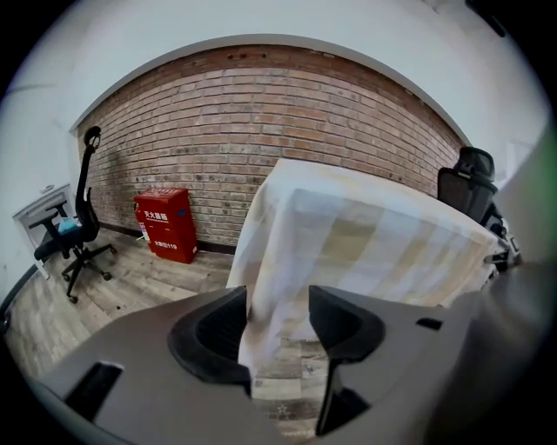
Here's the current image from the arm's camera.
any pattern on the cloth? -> It's whitish with broad beige or yellowish bands.
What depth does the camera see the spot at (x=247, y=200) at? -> 0.841 m.
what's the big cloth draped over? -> a table, by the look of it
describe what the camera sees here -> A fisheye view of a room with a brick wall, a cloth-covered table, a red cabinet with white Chinese lettering and black office chairs, with dark gripper fingers in the foreground.
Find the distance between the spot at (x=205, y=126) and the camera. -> 0.620 m.
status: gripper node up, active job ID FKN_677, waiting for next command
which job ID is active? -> The active job ID is FKN_677.
